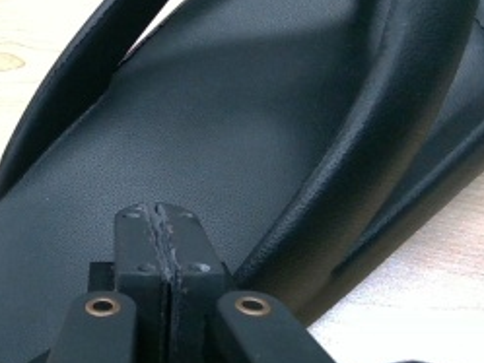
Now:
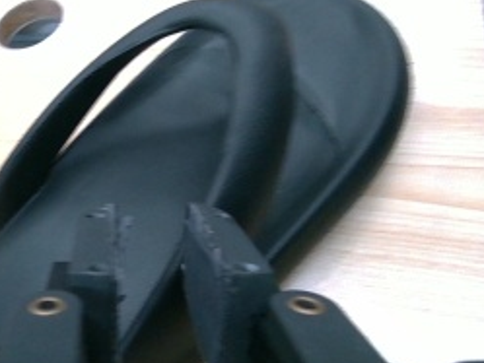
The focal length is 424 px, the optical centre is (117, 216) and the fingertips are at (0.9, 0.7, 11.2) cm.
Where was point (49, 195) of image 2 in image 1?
[110, 107]
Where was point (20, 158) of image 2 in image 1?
[73, 61]
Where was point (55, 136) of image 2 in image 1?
[117, 37]
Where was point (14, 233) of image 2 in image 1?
[64, 153]
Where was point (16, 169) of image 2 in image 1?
[67, 77]
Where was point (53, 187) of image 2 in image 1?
[115, 98]
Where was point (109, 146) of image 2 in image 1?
[187, 52]
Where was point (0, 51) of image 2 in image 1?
out of view
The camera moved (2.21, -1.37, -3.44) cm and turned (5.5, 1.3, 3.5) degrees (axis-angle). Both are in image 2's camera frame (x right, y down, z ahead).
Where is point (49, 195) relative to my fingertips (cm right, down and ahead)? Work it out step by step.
Match in image 1: (110, 107)
Lens distortion: small
Corrected for the turn = (110, 107) rotated by (-5.5, -1.3, -3.5) degrees = (95, 150)
Shift in x = 95 - 49 = 46 px
Pixels from centre = 95 - 117 = -22 px
Depth = (focal length · move right - pixels from centre · move ahead) / shift = (424 · 2.21 - (-22) · (-3.44)) / 46 = (937.04 - 75.68) / 46 = 861.36 / 46 = 18.7 cm
Right of the camera = (x - centre x) · depth / focal length = (49 - 117) · 18.7 / 424 = -3.0 cm
Down from the camera = (y - centre y) · depth / focal length = (195 - 216) · 18.7 / 424 = -0.9 cm
From the fingertips = (right, down, depth) - fingertips = (-3.0, -0.9, 18.7) - (0.9, 0.7, 11.2) = (-3.9, -1.6, 7.5) cm
Is that point where the fingertips would close? no
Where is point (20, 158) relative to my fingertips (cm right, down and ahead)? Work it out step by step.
Match in image 1: (73, 61)
Lens distortion: small
Corrected for the turn = (73, 61) rotated by (-5.5, -1.3, -3.5) degrees = (57, 108)
Shift in y = 108 - 158 = -50 px
Pixels from centre = 108 - 216 = -108 px
Depth = (focal length · move down - pixels from centre · move ahead) / shift = (424 · (-1.37) - (-108) · (-3.44)) / (-50) = (-580.88 - 371.52) / (-50) = -952.4 / (-50) = 19.0 cm
Right of the camera = (x - centre x) · depth / focal length = (20 - 117) · 19.0 / 424 = -4.3 cm
Down from the camera = (y - centre y) · depth / focal length = (158 - 216) · 19.0 / 424 = -2.6 cm
From the fingertips = (right, down, depth) - fingertips = (-4.3, -2.6, 19.0) - (0.9, 0.7, 11.2) = (-5.2, -3.3, 7.8) cm
Is that point where the fingertips would close? no
